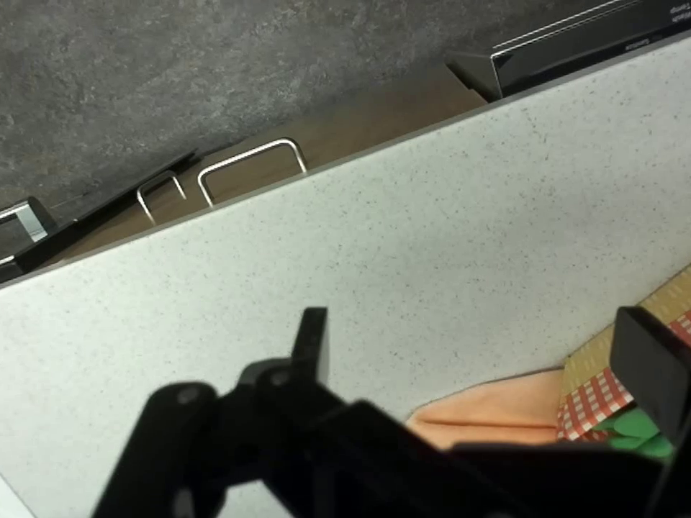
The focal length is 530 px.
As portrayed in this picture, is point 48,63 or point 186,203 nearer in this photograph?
point 186,203

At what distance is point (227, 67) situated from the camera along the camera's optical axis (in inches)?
48.04

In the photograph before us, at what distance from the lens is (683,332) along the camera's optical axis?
1.019ft

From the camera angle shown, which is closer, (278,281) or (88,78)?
(278,281)

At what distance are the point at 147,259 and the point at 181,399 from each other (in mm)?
357

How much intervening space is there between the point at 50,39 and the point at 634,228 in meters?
1.350

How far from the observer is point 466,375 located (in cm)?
44.9

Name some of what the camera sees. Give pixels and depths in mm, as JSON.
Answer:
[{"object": "peach cloth", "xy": [499, 406], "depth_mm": 453}]

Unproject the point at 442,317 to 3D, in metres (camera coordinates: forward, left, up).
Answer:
(0.425, -0.079, -0.048)

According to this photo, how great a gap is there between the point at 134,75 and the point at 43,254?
74.1 cm

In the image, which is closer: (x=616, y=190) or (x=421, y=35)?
(x=616, y=190)

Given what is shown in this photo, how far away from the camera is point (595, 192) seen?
1.193ft

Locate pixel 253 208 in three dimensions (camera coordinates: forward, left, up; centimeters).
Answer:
(40.7, 7.0, 3.8)

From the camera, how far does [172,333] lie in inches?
18.34

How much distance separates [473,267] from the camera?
0.402 meters

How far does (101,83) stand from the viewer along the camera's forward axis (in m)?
1.281

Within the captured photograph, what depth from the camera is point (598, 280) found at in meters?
0.390

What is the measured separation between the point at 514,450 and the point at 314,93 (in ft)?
3.938
